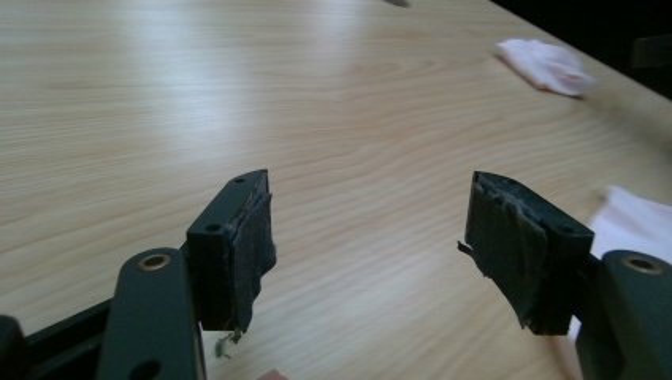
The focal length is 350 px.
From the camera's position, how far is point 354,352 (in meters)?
0.127

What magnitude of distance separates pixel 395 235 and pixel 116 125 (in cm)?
15.4

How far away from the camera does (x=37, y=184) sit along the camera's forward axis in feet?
0.469

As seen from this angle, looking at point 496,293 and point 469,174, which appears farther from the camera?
point 469,174

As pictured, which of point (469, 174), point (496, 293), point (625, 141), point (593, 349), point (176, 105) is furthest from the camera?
point (625, 141)

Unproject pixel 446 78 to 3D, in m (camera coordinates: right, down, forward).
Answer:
(0.103, -0.105, 0.323)

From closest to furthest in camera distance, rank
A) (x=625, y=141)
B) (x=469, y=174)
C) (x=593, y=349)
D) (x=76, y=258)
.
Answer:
(x=593, y=349) < (x=76, y=258) < (x=469, y=174) < (x=625, y=141)

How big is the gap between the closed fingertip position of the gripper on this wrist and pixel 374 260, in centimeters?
5.6

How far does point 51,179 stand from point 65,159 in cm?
1.4

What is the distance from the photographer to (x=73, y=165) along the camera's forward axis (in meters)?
0.154

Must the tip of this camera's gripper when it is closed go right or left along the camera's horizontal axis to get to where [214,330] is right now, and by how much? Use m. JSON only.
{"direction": "left", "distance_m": 0.036}

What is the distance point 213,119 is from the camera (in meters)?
0.199

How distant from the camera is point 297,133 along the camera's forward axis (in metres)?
0.209

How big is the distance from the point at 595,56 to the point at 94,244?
0.684 meters

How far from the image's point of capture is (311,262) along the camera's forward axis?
5.89 inches

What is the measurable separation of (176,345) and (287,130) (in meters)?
0.171

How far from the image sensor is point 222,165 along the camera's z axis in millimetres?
176

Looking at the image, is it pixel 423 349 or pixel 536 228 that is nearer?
pixel 536 228

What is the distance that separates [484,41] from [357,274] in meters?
0.399

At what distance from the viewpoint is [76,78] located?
0.195m

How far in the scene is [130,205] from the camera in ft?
0.483

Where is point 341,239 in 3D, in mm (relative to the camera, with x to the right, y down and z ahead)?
(2, 23, 162)

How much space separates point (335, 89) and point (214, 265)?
210 mm

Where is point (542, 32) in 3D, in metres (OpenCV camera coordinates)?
(0.333, -0.255, 0.550)

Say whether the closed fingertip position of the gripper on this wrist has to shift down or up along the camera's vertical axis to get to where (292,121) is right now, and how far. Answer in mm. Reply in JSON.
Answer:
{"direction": "up", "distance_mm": 46}

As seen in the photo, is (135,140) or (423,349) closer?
(423,349)

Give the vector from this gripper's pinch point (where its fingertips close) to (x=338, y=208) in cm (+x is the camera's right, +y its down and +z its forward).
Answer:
(-0.9, 0.7, 6.4)
